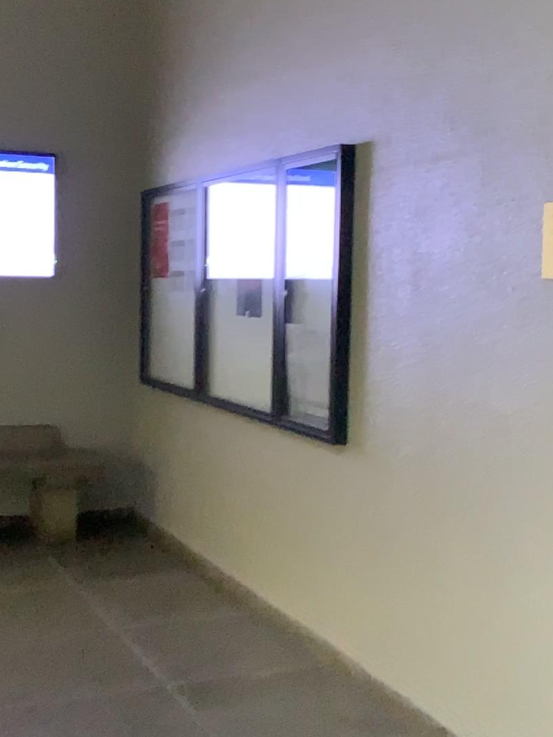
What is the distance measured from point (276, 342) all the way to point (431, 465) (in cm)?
122

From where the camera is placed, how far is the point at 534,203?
310 cm

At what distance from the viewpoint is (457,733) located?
3.47 m

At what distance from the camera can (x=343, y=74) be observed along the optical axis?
4098mm

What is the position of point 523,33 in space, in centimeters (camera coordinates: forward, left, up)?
(312, -69, 94)

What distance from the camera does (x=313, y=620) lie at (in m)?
4.39

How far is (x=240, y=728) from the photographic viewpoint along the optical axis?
3.62m

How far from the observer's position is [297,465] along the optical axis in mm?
4534

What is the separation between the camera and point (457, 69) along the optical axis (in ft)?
11.2

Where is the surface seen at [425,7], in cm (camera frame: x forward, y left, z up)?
(357, -48, 117)

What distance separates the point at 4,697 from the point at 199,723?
712mm

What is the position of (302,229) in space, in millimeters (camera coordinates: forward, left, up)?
(4420, -104, 562)

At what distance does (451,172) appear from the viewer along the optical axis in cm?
346

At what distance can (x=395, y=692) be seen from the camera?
3.81 m
